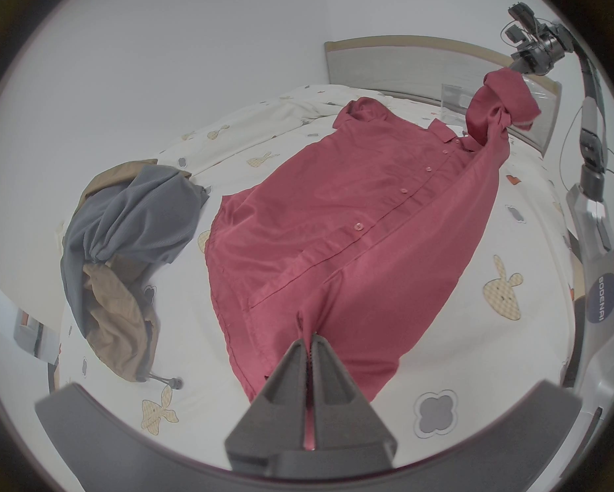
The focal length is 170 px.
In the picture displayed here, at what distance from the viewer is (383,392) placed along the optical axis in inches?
4.11

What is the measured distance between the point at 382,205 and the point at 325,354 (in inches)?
8.34

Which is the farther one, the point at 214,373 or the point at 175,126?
the point at 175,126

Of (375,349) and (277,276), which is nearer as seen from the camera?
(375,349)

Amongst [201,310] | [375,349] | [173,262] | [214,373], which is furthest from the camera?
[173,262]

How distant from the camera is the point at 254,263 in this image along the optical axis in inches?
7.62

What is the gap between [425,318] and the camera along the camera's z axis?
4.75 inches

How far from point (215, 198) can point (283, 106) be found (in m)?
0.441

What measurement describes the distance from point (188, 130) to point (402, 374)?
115.2 centimetres

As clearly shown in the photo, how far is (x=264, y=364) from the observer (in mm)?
125

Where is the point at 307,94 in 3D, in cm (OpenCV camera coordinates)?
(0.0, -87.2, 79.0)

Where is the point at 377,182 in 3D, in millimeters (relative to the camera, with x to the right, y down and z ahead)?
(113, -101, 251)

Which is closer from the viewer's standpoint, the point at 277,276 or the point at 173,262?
the point at 277,276

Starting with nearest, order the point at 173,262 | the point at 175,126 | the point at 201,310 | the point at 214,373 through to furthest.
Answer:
the point at 214,373 < the point at 201,310 < the point at 173,262 < the point at 175,126

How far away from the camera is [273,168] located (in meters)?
0.360

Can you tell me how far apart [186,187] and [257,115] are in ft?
1.328

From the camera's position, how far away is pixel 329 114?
55.9 cm

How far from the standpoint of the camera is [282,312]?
0.149 metres

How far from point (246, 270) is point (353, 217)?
150mm

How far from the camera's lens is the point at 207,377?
0.429ft

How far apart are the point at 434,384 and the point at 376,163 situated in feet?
1.040

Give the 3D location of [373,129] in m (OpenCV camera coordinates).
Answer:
(0.164, -0.291, 0.359)

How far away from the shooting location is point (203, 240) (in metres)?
0.258
